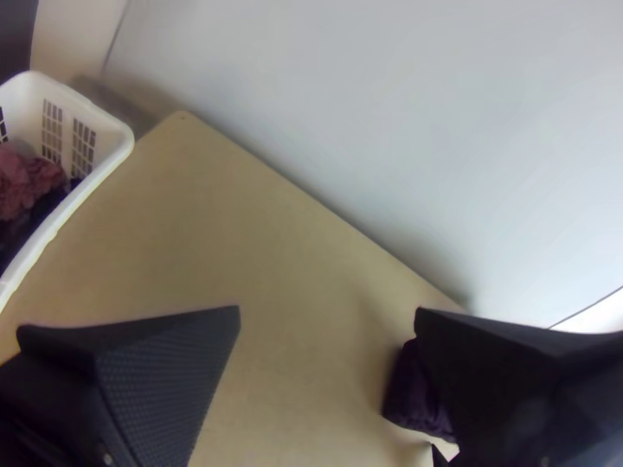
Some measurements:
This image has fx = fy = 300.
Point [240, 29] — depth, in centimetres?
52 cm
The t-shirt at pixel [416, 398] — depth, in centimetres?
47 cm
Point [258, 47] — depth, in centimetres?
54 cm
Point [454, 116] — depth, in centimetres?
55 cm
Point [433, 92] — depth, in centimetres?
53 cm
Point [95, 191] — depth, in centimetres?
36 cm
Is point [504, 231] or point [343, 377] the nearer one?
Point [343, 377]
